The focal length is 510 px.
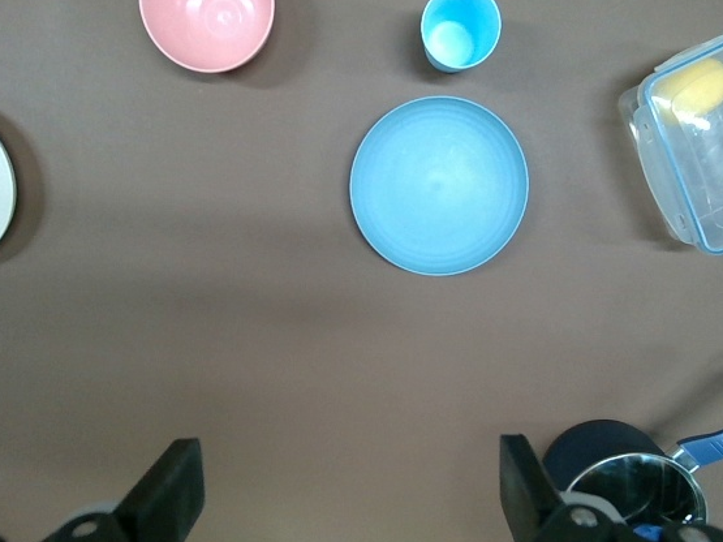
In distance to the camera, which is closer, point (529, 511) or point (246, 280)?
point (529, 511)

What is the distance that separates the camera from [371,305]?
0.608 meters

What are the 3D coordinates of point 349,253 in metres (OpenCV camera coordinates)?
(-0.013, -0.021, 0.597)

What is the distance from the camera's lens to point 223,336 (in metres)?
0.623

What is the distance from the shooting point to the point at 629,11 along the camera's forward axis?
530 mm

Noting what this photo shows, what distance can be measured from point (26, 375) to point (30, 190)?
23.0cm

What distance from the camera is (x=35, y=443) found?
2.168 ft

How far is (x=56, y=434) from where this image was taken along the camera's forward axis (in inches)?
25.89

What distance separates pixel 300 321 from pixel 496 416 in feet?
0.894

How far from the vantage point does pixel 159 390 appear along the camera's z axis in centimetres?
64.1

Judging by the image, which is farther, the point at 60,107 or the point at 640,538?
the point at 60,107

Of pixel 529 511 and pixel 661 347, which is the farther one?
pixel 661 347

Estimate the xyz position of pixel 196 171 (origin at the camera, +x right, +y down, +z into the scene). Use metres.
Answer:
(-0.190, -0.115, 0.588)

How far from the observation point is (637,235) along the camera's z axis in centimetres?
57.7

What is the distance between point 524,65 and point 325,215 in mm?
282

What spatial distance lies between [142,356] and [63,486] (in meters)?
0.212

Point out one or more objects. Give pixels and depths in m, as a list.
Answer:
- blue plate (439, 185): 0.576 m

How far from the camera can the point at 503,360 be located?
0.614 m
